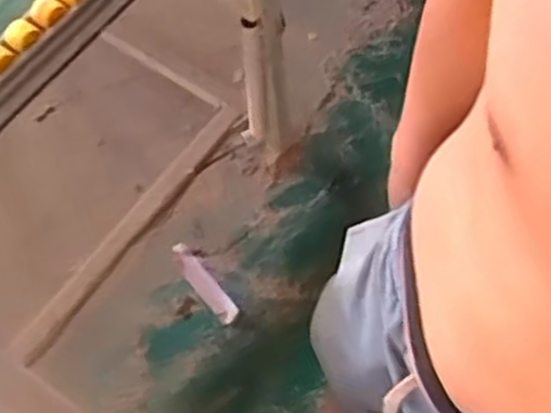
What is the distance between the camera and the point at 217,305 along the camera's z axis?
5.308 ft

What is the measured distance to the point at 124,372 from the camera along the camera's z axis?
5.031 ft

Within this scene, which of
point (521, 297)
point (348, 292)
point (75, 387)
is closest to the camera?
point (521, 297)

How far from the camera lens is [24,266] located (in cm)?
166.0

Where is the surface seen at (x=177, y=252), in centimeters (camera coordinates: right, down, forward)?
(-20.9, 9.8, 168.8)

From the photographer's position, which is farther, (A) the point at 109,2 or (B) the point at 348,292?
(A) the point at 109,2

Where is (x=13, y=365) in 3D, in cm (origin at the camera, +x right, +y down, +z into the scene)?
(-21.3, 13.0, 65.2)

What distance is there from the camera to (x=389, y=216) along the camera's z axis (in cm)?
70.3

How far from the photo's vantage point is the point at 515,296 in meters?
0.392

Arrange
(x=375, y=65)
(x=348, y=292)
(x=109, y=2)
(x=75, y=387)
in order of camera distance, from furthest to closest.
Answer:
(x=375, y=65), (x=75, y=387), (x=109, y=2), (x=348, y=292)

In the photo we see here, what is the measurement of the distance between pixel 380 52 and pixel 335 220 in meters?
0.476

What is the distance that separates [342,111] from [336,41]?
263 mm

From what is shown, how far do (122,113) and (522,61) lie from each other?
166.3cm

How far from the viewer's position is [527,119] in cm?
32.7

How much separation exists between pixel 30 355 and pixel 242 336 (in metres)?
0.413

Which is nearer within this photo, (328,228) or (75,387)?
(75,387)

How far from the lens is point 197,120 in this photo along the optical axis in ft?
6.154

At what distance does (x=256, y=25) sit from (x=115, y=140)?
0.634 meters

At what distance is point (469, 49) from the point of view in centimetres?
53.1

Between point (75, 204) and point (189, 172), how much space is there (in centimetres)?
31.2

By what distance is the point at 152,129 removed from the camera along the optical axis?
195.7cm

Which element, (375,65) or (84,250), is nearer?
(84,250)

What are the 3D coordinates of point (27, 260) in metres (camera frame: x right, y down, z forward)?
(-0.513, 0.113, 1.664)
